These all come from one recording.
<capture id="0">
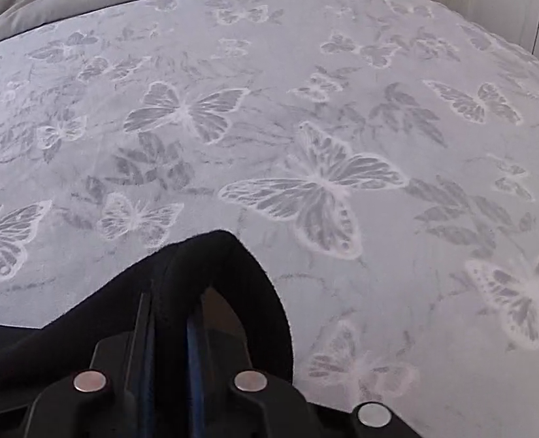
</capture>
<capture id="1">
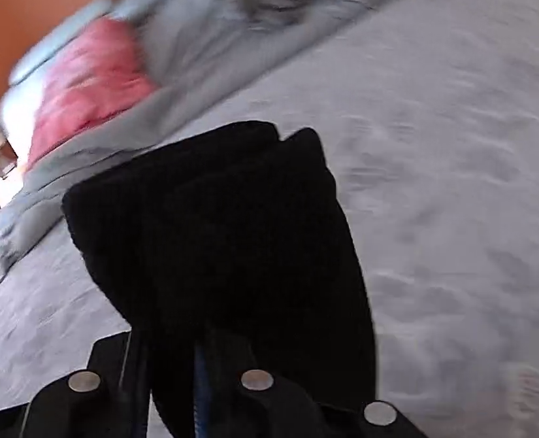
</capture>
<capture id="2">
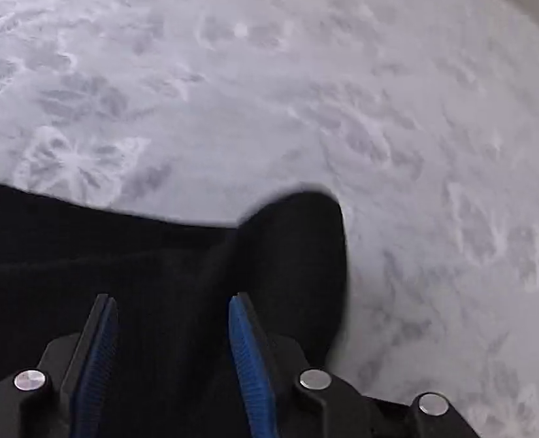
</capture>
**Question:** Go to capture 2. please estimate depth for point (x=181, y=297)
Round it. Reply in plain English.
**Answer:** The camera is 23 cm from point (x=181, y=297).

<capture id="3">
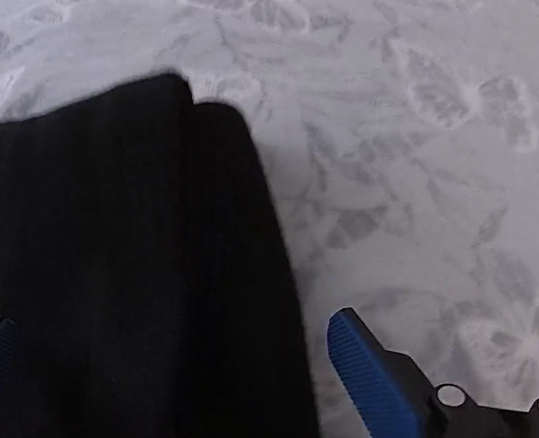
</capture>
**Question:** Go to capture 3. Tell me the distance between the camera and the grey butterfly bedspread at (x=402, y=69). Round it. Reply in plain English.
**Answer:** 25 cm from the camera.

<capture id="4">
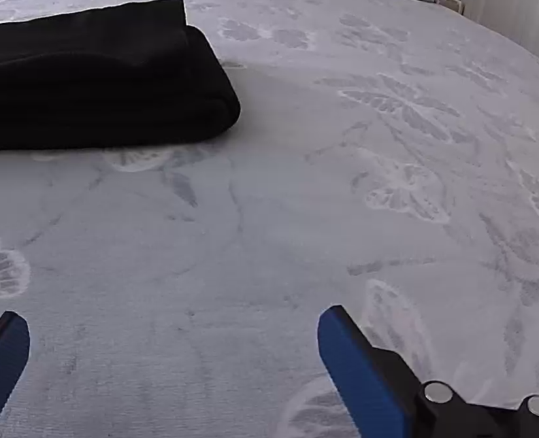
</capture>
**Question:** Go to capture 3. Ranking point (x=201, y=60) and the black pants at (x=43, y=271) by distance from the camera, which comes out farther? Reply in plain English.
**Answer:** That's point (x=201, y=60).

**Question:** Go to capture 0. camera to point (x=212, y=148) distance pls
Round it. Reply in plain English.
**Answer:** I'd estimate 40 cm.

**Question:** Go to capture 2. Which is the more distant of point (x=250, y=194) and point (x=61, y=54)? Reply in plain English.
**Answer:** My answer is point (x=61, y=54).

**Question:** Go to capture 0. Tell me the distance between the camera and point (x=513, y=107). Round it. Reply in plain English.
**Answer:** Approximately 47 cm.

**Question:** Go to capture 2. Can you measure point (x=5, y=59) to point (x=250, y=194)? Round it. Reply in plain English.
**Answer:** Somewhere around 38 cm.

